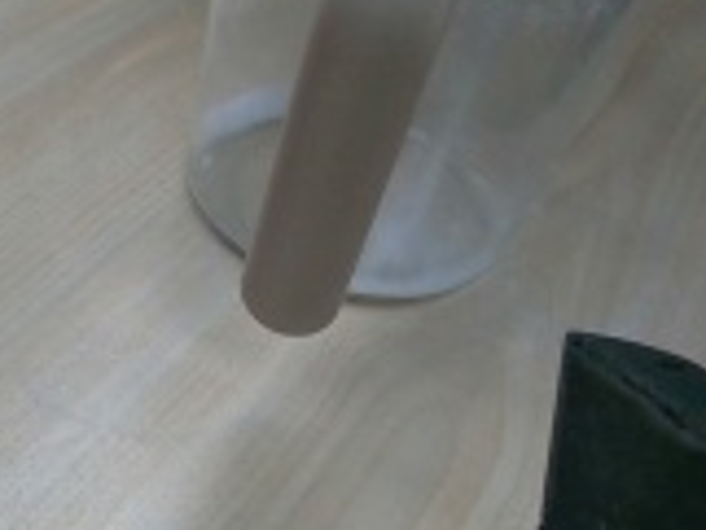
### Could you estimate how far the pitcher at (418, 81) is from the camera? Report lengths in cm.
Its depth is about 14.0 cm.

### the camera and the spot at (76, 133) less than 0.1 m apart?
no

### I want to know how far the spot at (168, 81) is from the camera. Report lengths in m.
Depth: 0.256 m.

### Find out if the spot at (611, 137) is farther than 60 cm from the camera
no

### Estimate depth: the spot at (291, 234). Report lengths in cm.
It's about 15.4 cm away.

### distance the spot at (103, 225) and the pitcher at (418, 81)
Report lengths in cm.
The distance is about 9.6 cm.

